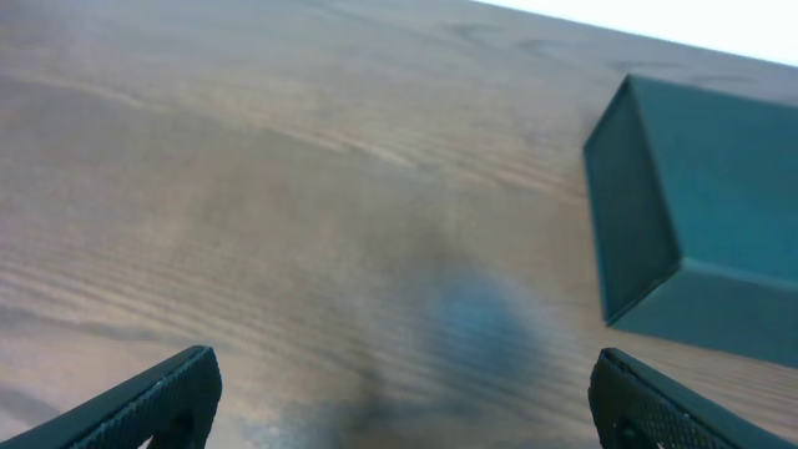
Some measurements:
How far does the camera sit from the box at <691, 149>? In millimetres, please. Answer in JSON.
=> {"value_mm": 263}
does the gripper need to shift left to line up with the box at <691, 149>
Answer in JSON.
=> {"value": false}
